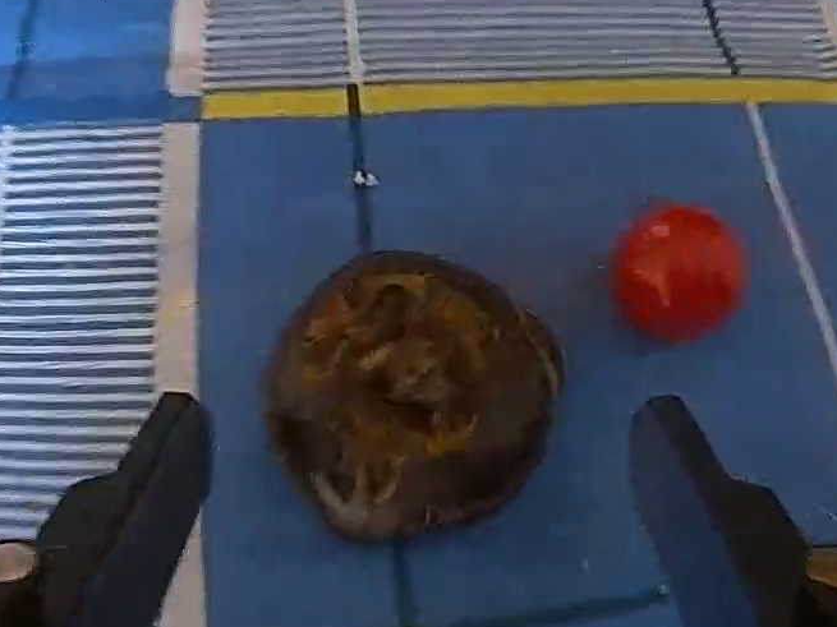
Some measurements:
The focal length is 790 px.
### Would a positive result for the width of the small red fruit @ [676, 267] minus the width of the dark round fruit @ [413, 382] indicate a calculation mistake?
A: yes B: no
A

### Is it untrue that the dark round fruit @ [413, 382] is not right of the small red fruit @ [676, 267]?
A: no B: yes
A

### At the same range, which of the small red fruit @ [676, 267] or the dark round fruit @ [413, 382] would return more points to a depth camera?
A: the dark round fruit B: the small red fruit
A

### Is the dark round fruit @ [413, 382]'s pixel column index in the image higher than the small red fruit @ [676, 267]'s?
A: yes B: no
B

